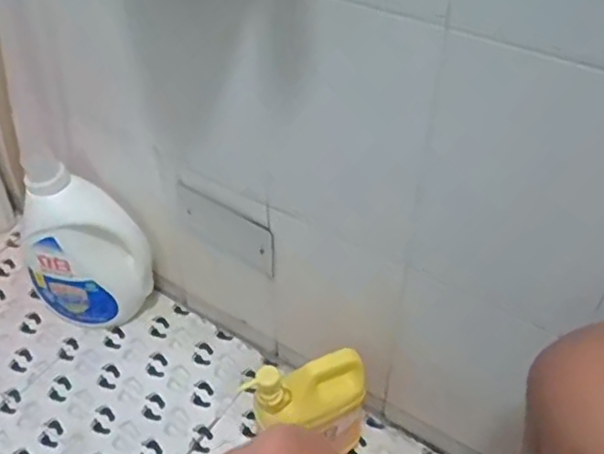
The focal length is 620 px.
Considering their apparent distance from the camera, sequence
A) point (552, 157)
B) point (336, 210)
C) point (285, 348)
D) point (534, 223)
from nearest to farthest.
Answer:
point (552, 157) → point (534, 223) → point (336, 210) → point (285, 348)

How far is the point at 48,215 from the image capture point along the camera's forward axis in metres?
0.927

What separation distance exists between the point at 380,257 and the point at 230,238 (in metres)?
0.238

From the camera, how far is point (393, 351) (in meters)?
0.856

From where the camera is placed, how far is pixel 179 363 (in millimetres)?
1037

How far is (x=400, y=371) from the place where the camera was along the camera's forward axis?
0.870m

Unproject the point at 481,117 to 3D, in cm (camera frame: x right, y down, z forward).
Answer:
(16.5, -10.0, 56.7)

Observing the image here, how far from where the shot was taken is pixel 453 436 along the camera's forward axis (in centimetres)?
89.2

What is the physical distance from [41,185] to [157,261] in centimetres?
24.5

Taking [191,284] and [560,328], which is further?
[191,284]

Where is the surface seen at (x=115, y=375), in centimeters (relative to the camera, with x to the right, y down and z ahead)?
(-30.7, 24.5, 102.1)

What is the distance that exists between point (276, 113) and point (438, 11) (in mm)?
242

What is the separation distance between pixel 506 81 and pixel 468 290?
0.929 feet

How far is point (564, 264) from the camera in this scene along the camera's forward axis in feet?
2.047

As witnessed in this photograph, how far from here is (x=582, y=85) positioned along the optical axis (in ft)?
1.571

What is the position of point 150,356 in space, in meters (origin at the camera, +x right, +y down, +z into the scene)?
(-0.256, 0.218, 1.045)

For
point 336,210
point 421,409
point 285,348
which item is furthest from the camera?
point 285,348

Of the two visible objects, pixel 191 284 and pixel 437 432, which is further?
pixel 191 284

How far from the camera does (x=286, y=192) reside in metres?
0.780

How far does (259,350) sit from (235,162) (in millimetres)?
393

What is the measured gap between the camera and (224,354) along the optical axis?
1048mm

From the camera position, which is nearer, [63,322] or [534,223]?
[534,223]

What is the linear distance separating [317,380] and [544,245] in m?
0.326
